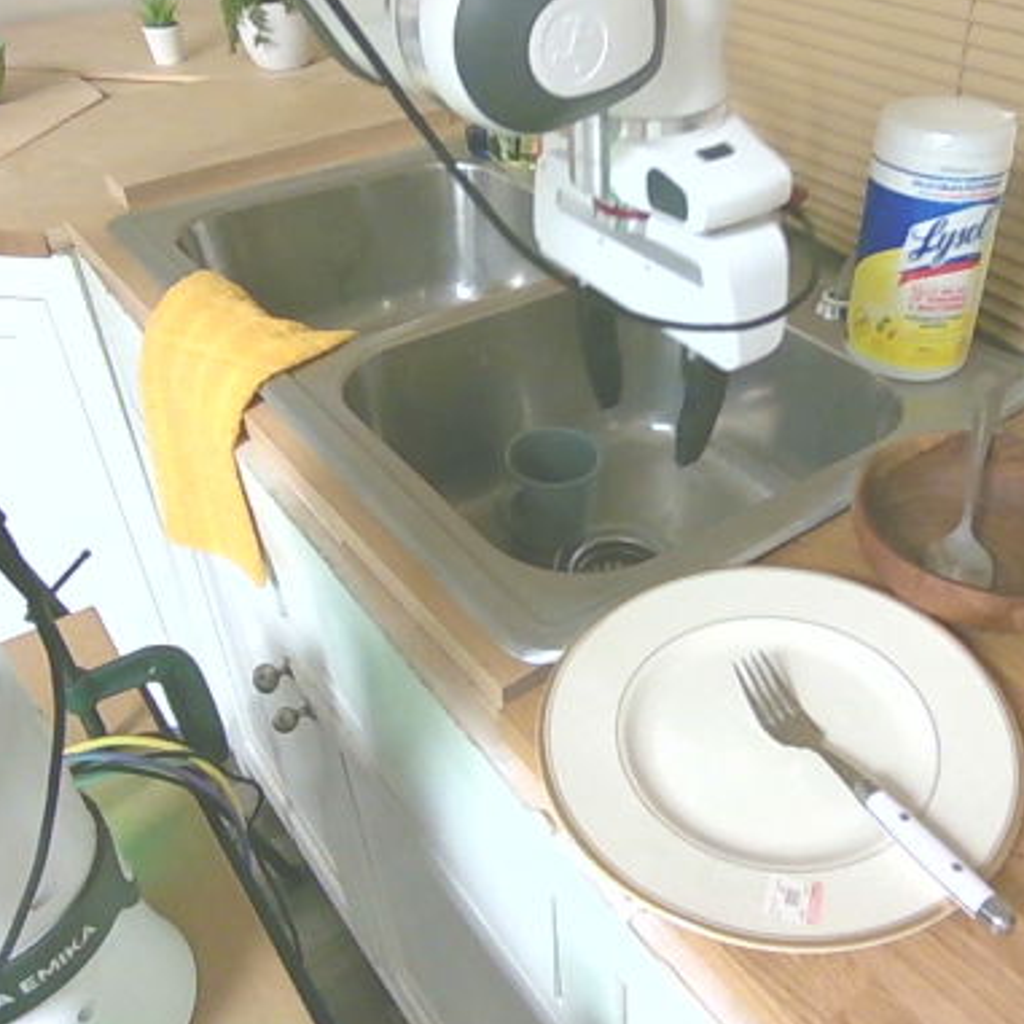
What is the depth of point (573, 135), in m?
0.562
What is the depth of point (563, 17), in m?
0.446
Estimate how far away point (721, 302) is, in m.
0.545
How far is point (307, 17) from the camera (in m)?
0.526
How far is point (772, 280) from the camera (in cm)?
55.1
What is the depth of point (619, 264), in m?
0.619
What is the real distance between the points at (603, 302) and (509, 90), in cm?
22.8
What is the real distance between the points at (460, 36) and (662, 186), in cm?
13.2
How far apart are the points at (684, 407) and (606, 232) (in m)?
0.112
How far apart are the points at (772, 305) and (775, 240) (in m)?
0.034
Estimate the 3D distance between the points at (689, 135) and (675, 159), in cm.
2.0
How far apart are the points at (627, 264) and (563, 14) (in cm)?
18.4
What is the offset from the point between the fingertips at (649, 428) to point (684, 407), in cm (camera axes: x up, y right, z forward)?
1.0, 1.9, -6.4
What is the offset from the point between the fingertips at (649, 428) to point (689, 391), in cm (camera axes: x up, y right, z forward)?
1.9, 2.2, -7.5
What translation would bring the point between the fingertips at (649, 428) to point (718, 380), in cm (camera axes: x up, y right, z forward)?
2.6, 3.9, -7.3
